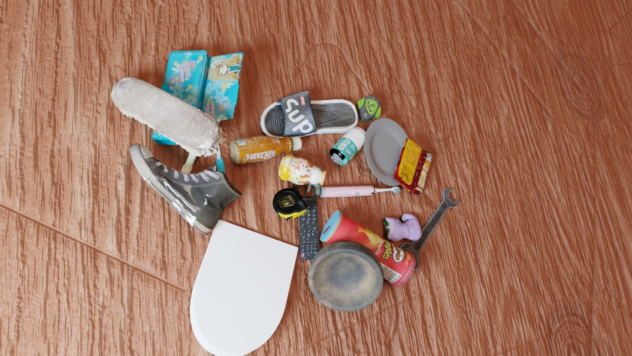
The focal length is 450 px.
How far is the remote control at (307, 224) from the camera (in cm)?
105.2
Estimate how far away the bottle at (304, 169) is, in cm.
105.5
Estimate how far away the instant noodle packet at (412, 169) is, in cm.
118.7
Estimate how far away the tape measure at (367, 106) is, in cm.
120.5
